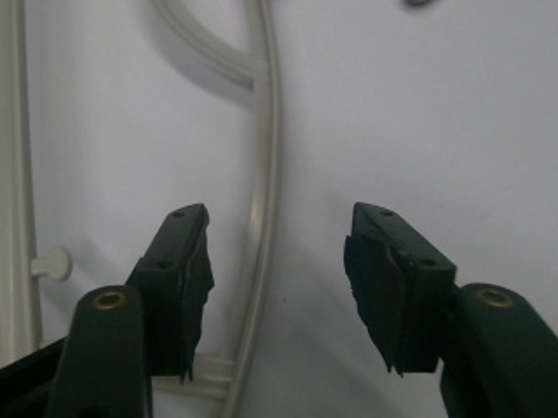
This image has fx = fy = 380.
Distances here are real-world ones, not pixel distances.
Question: I want to know how far the spot at column 360, row 234 is from the spot at column 522, row 197. Tell me briefly.
Answer: They're about 8.3 centimeters apart.

Question: How far is the spot at column 185, row 354 away from the spot at column 342, row 378? Tell me briefly.
Answer: They're about 6.2 centimeters apart.

Question: Measured from the camera, is the spot at column 360, row 234 farther than the spot at column 35, row 269?
Answer: No.

Question: I'd like the distance from the camera to the spot at column 236, row 215. Tell me briefly.
Answer: The depth is 13.2 centimeters.

Question: Work out how far the spot at column 194, row 317 is from the camera's viewpoint. Tell me briefly.
Answer: It's about 7.9 centimeters away.

Question: Tell me: the spot at column 185, row 354 or the spot at column 522, row 197, which is nearer the camera? Tell me briefly.
Answer: Closer: the spot at column 185, row 354

Question: The spot at column 342, row 378 — depth? Tell me briefly.
Answer: Maybe 11.6 centimeters.

